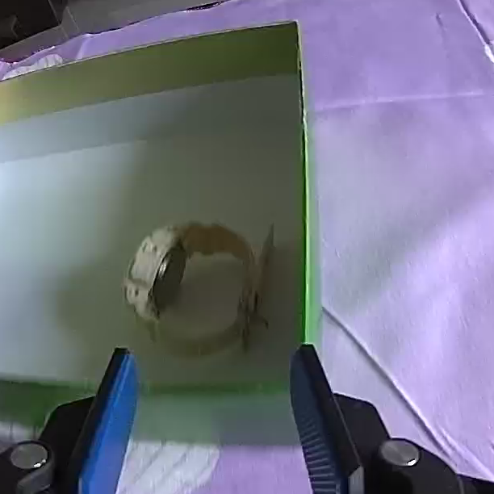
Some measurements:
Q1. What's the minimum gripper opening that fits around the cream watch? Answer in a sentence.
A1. I'd estimate 6.1cm.

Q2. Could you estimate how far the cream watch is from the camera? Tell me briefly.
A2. 22.1cm or so.

